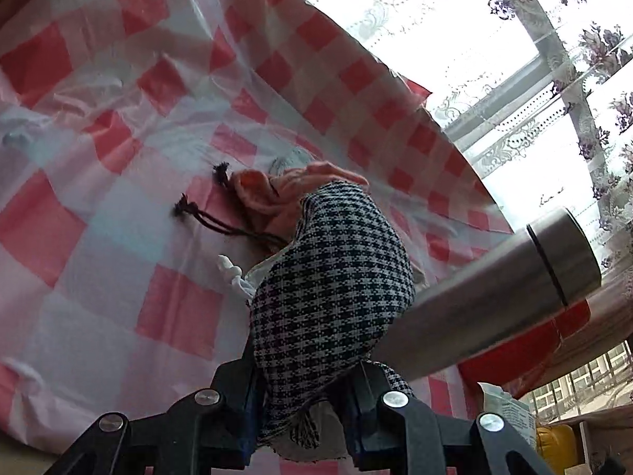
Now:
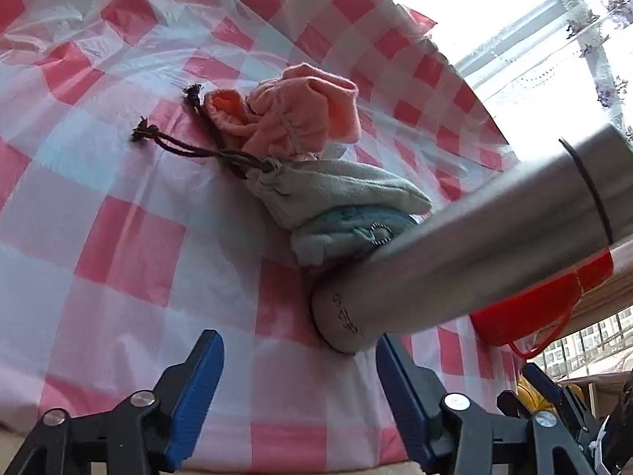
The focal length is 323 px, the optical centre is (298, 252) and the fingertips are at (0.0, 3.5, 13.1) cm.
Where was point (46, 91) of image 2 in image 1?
[96, 159]
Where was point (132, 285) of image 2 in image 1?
[183, 343]
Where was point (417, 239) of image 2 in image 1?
[413, 307]
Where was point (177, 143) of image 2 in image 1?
[215, 221]
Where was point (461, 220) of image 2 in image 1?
[448, 294]
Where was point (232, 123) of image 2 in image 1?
[258, 202]
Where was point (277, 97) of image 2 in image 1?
[303, 190]
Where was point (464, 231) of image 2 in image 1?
[448, 300]
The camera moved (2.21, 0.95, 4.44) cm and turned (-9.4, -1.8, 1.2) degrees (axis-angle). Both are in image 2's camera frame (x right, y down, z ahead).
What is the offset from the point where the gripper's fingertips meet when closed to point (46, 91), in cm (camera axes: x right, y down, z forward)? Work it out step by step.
Same point in image 1: (96, 159)
Lens distortion: too large to triangulate
Estimated depth ≈ 14.7 cm
Right of the camera ≈ -17.0 cm
Down from the camera ≈ -10.9 cm
Offset = (right, down, depth) - fingertips = (-17.0, -10.9, 14.7) - (0.0, 3.5, 13.1) = (-17.0, -14.4, 1.6) cm
Would the fingertips close on that exact spot? no
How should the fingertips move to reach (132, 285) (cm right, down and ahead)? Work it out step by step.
Same point in image 1: (183, 343)
Lens distortion: too large to triangulate
Estimated depth ≈ 15.5 cm
Right of the camera ≈ -8.8 cm
Down from the camera ≈ 1.7 cm
Offset = (right, down, depth) - fingertips = (-8.8, 1.7, 15.5) - (0.0, 3.5, 13.1) = (-8.8, -1.8, 2.4) cm
Would the fingertips close on that exact spot? no
